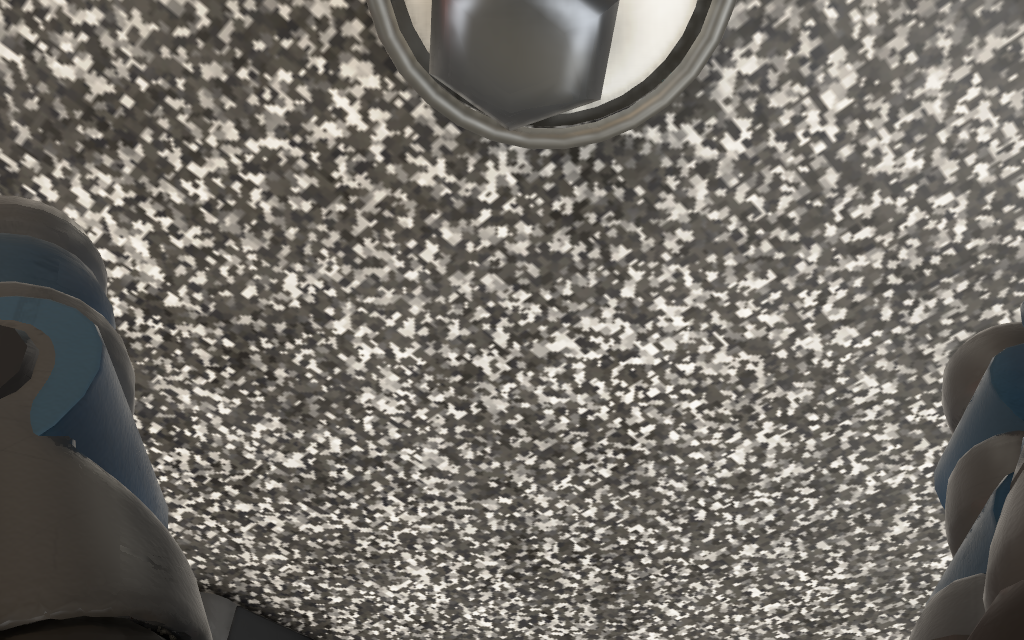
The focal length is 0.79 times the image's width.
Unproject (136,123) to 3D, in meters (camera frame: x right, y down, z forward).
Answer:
(-0.112, -0.059, 0.245)

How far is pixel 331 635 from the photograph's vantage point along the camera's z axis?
16.67 inches

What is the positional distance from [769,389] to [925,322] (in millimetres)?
58

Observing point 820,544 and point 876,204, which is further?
point 820,544

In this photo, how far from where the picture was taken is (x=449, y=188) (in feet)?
0.839

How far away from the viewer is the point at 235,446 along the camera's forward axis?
0.334m

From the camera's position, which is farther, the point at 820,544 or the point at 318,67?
the point at 820,544

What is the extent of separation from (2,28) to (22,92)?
1.9 cm

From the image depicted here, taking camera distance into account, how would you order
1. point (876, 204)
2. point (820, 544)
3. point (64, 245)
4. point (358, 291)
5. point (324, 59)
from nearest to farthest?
point (64, 245)
point (324, 59)
point (876, 204)
point (358, 291)
point (820, 544)

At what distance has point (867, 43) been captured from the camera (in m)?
0.224

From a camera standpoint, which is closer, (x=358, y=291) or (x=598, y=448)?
(x=358, y=291)

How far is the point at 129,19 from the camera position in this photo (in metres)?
0.225

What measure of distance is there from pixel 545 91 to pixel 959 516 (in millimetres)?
133

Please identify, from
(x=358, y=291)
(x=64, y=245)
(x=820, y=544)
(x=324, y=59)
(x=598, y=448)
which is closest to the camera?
(x=64, y=245)

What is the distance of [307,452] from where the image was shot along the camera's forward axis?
13.19 inches

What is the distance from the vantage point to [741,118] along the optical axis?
0.783ft

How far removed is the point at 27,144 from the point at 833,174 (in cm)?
24.7

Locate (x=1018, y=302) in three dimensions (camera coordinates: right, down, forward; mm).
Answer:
(172, -6, 278)

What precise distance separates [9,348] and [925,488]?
0.348m

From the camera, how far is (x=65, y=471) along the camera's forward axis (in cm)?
6.9

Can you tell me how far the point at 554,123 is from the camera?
0.233m

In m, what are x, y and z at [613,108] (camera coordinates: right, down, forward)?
(0.028, -0.059, 0.229)

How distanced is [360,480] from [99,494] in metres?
0.283
